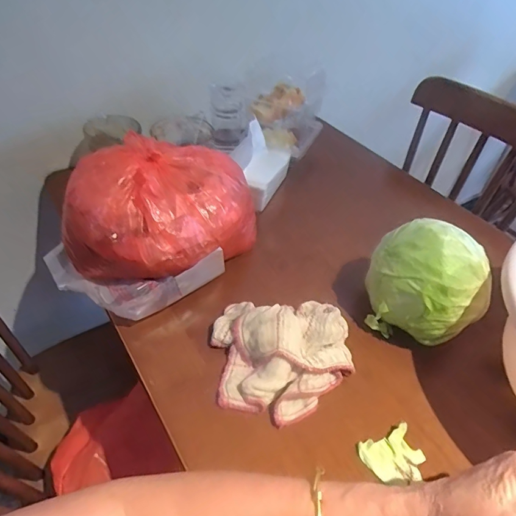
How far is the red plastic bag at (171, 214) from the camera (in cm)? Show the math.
Opposite edges: (62, 206), (254, 206)
Physical size ≈ 23.8 cm
Apparent size = 254 - 62 = 192 px
Focal length ≈ 400 px
Depth = focal length × physical size / apparent size = 400 × 23.8 / 192 = 49.6 cm
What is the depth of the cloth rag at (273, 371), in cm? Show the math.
Opposite edges: (223, 370), (354, 370)
Physical size ≈ 13.9 cm
Apparent size = 354 - 223 = 131 px
Depth = focal length × physical size / apparent size = 400 × 13.9 / 131 = 42.4 cm
